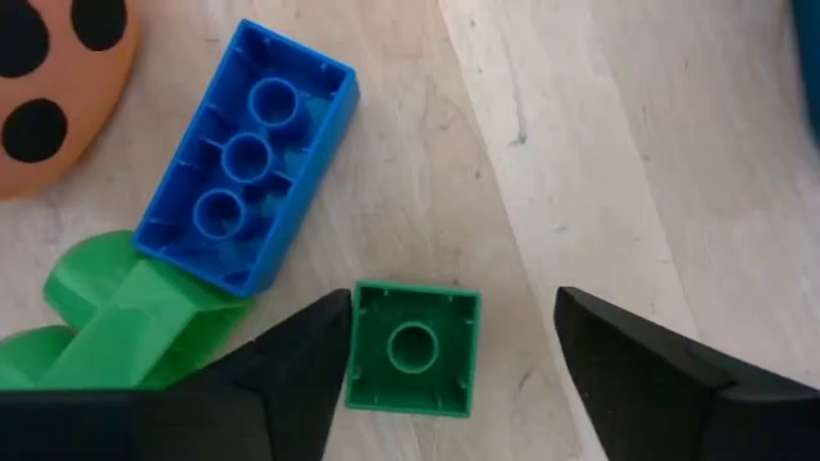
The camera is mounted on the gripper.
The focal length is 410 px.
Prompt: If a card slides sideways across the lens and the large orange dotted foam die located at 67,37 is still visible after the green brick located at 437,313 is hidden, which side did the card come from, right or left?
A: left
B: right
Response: B

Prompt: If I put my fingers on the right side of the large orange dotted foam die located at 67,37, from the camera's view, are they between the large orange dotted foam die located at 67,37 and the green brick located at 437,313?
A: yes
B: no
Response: A

